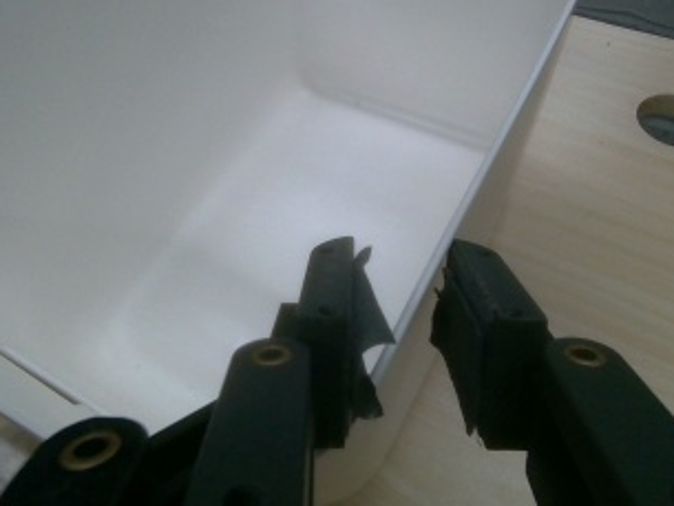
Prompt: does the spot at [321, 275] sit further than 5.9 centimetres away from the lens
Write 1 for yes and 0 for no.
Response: 1

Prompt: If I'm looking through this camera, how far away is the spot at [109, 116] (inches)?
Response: 9.1 inches

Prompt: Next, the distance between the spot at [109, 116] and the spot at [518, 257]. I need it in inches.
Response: 8.7 inches

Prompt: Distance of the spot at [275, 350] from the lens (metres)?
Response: 0.071 metres

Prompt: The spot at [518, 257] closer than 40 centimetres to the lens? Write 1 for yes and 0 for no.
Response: 1

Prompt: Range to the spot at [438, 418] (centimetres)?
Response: 22.1 centimetres

